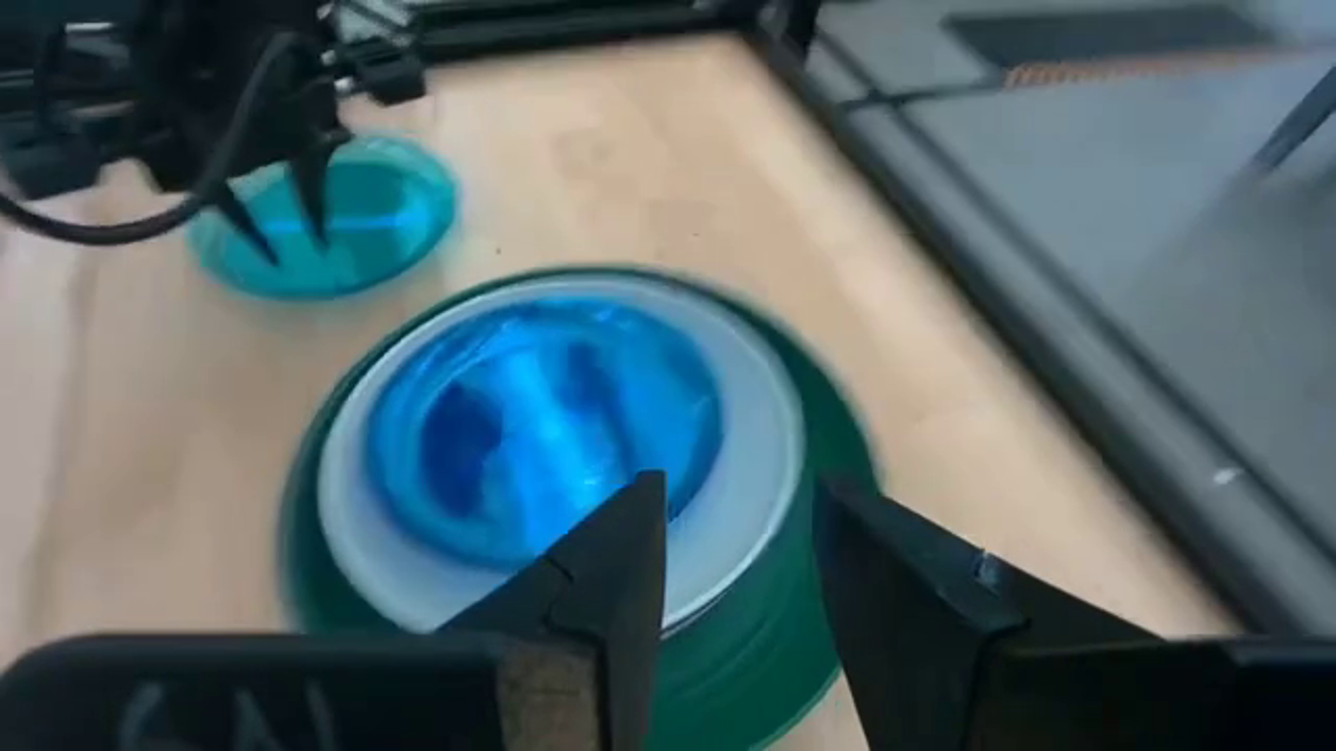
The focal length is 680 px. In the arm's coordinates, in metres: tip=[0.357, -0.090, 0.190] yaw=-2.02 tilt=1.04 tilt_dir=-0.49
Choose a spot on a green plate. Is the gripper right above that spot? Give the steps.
Green plate: pixel (748, 666)
Where the gripper would land: (673, 725)
Gap right in the picture ~ 0.028 m
Gap up in the picture ~ 0.021 m
Picture right, in the arm's axes = (cos(yaw), sin(yaw)) = (cos(-2.02), sin(-2.02)) = (-0.434, -0.901)
Picture up, in the arm's axes = (-sin(yaw), cos(yaw)) = (0.901, -0.434)
Move = gap right * picture right + gap up * picture up = 0.028 * (-0.434, -0.901) + 0.021 * (0.901, -0.434) = (0.007, -0.034) m
Target = tip + move = (0.357, -0.090) + (0.007, -0.034) = (0.364, -0.124) m
Distance to move = sqrt(0.007**2 + (-0.034)**2) = 0.035 m
Lined up (within 0.02 m)? 0.035 >= 0.02, so no
